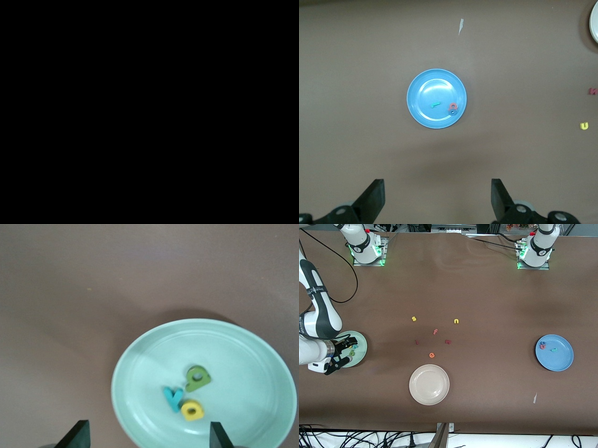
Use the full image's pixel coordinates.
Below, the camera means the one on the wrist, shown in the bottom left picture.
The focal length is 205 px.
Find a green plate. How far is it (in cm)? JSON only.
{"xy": [259, 356], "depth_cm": 20.4}
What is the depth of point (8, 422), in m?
0.341
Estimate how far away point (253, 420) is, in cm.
23.6
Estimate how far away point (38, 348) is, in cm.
27.1
